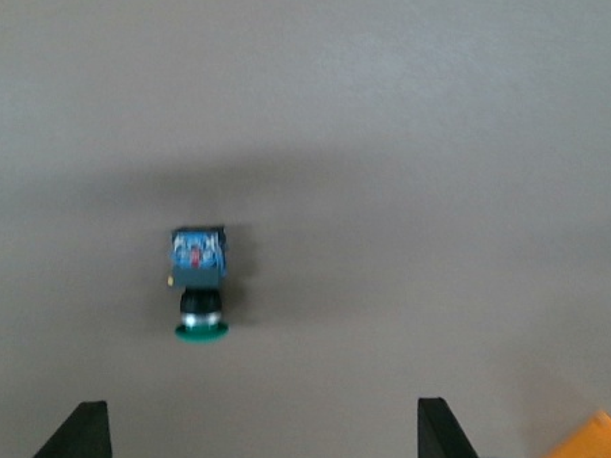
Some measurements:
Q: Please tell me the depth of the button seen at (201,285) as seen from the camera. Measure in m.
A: 0.352 m
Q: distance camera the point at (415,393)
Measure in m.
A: 0.391 m
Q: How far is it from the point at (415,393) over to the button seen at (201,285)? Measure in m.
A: 0.177 m
